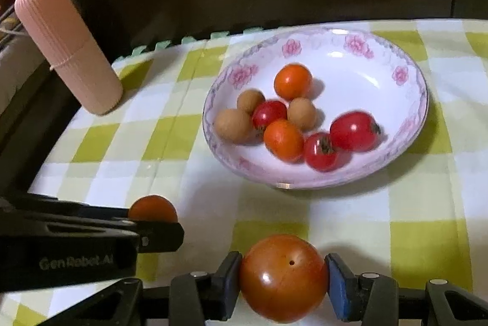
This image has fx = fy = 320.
Prompt: Suppose a coordinate system puts the ribbed pink cylinder seen at (67, 45) at a lower x than the larger red-orange tomato seen at (284, 278). Toward which image side, right or left, does x increase?
Response: right

Prompt: Viewing this photo on a small screen that starts at the top and scrolls down, which of the larger red-orange tomato seen at (284, 278) or the ribbed pink cylinder seen at (67, 45) comes into view first?
Response: the ribbed pink cylinder

Prompt: Which wording, farther from or closer to, turns 'the ribbed pink cylinder seen at (67, 45) is ___ the lens than the larger red-orange tomato seen at (284, 278)' into a correct statement?
Response: farther from

Prompt: If things can only be pushed rightward in the camera's view, which of the ribbed pink cylinder seen at (67, 45) or the larger red-orange tomato seen at (284, 278) should be pushed to widen the gap between them?
Response: the larger red-orange tomato

Prompt: Suppose a leash fixed at the camera lets a toy go as far as the ribbed pink cylinder seen at (67, 45) at most. Could the toy get to the larger red-orange tomato seen at (284, 278)?
Response: yes

